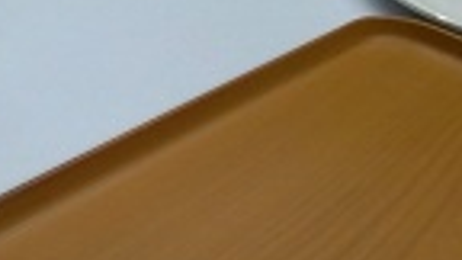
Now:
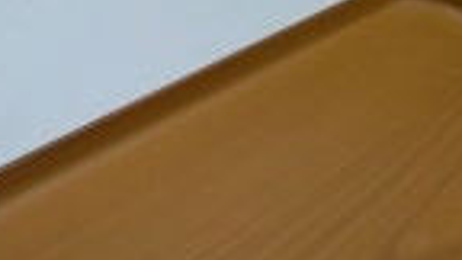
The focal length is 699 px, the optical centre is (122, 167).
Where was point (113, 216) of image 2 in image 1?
out of view
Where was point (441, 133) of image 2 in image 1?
[417, 178]
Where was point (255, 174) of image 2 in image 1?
[228, 222]
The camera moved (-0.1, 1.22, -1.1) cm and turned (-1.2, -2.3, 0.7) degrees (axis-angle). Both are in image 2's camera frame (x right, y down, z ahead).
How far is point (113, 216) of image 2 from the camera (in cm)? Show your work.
Same point in image 1: out of view, so can't triangulate
Estimated depth ≈ 26.3 cm
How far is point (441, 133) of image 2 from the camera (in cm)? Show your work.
Same point in image 1: (417, 178)
Lens distortion: small
With the camera's turn undone = (417, 178) rotated by (1.2, 2.3, -0.7) degrees = (451, 160)
Parallax in y = 160 − 133 = 27 px
Pixels from centre = 160 − 167 = -7 px
Depth = (focal length × move down − pixels from centre × move ahead) ÷ parallax = (699 × 1.22 − (-7) × (-1.1)) ÷ 27 = (852.78 − 7.7) ÷ 27 = 845.08 ÷ 27 = 31.3 cm
